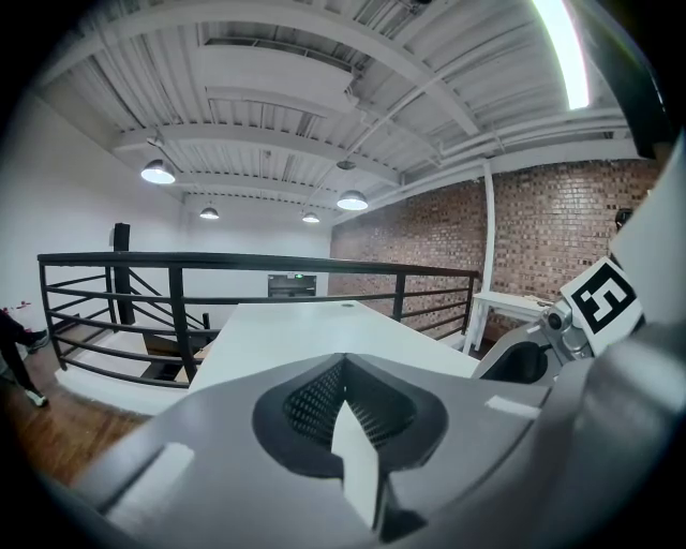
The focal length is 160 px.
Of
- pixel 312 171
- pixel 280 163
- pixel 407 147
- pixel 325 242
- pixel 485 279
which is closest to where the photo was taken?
pixel 485 279

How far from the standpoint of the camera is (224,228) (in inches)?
184.11

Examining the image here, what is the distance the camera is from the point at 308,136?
2.204 m

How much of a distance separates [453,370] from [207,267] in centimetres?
101.5

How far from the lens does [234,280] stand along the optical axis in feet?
15.664

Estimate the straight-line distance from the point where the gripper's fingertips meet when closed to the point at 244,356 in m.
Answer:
0.332

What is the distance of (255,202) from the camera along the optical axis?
5038 millimetres

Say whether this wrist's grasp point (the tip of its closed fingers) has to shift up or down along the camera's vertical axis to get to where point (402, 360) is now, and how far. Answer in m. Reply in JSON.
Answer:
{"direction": "down", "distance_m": 0.159}

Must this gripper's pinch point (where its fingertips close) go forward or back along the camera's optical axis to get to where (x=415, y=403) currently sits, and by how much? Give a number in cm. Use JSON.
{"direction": "back", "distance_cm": 5.8}

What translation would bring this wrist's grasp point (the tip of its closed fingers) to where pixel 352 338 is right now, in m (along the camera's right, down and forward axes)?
(0.019, 0.142, 0.355)

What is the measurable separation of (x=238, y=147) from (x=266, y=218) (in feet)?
10.085

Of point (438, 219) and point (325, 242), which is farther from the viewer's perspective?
point (325, 242)

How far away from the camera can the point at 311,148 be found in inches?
89.79

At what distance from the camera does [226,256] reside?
2.256 ft

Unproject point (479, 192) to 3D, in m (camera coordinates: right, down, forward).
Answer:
(2.035, -1.210, 1.842)

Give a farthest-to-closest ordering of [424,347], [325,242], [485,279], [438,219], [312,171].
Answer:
[325,242] > [312,171] > [438,219] > [485,279] > [424,347]

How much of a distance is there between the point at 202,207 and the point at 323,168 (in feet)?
14.392

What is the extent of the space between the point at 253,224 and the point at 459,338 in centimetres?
625.1

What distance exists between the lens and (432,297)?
2.638 meters

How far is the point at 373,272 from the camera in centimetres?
105.4

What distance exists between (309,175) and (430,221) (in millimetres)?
3014

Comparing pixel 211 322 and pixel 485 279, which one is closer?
pixel 485 279

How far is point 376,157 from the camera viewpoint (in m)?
2.674

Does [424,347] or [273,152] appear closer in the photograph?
[424,347]

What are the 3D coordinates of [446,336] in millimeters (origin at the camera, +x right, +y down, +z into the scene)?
(1230, 749, 1669)

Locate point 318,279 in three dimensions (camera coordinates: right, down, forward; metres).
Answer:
(-1.026, 0.252, 6.785)

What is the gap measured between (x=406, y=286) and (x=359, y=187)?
293.6 cm
